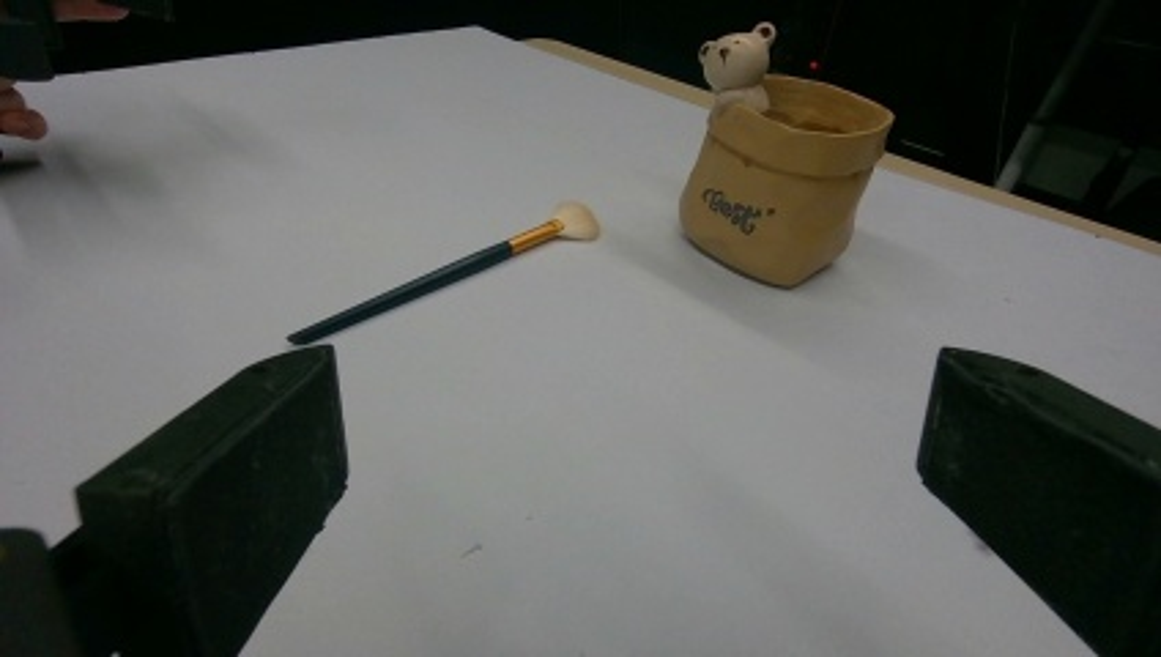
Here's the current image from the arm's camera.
Who's closer to the camera, the tan pot at (787, 157) or the makeup brush at (573, 225)? -> tan pot
Determine whether the tan pot at (787, 157) is narrower than 20 centimetres. Return a boolean. -> true
How far would I have to move to get from the tan pot at (787, 157) to the makeup brush at (573, 225) in a straight line? (Unit: centimeters) Digits only. -> 11.1
